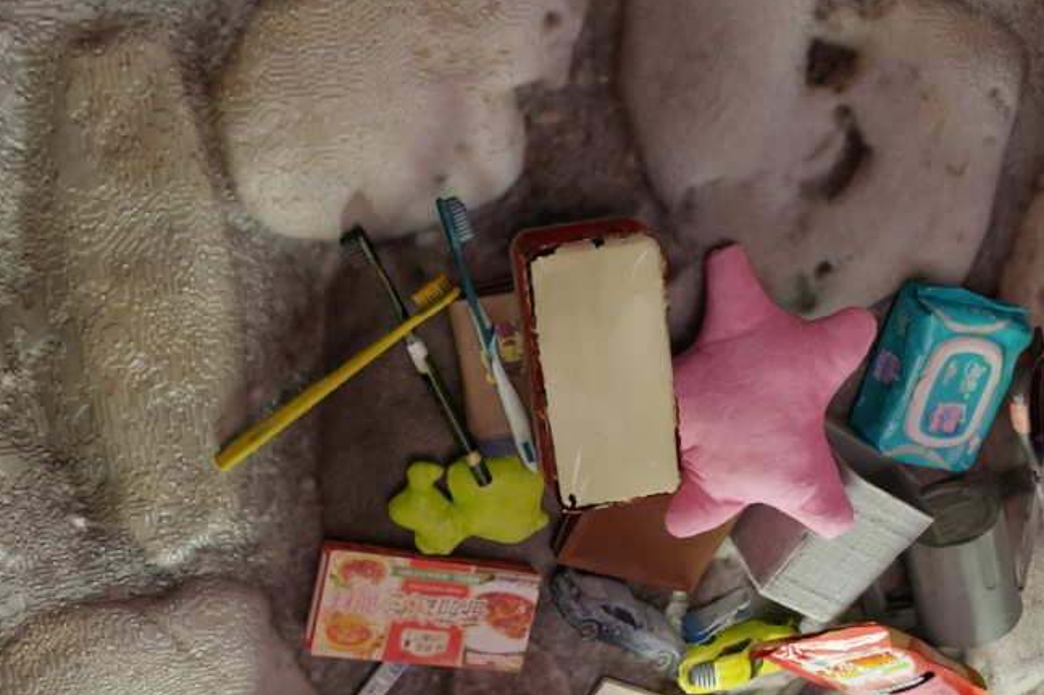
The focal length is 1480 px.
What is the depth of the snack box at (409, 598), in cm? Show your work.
Edge pixels: (313, 597), (532, 624)
Real span ~ 15.1 cm
Span in the image = sqrt((532 - 313)**2 + (624 - 597)**2) = 221 px
Distance from the camera = focal length * real span / span in the image = 1480 * 15.1 / 221 = 101.1 cm
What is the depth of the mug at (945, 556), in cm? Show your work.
Edge pixels: (952, 479), (952, 652)
Real span ~ 13.3 cm
Span in the image = 652 - 479 = 173 px
Distance from the camera = focal length * real span / span in the image = 1480 * 13.3 / 173 = 113.8 cm
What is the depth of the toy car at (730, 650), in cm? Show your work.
Edge pixels: (676, 683), (798, 629)
Real span ~ 10.3 cm
Span in the image = sqrt((798 - 676)**2 + (683 - 629)**2) = 133 px
Distance from the camera = focal length * real span / span in the image = 1480 * 10.3 / 133 = 114.6 cm
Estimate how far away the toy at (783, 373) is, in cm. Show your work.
Edge pixels: (735, 244), (700, 534)
Real span ~ 19.2 cm
Span in the image = sqrt((735 - 700)**2 + (534 - 244)**2) = 292 px
Distance from the camera = focal length * real span / span in the image = 1480 * 19.2 / 292 = 97.3 cm
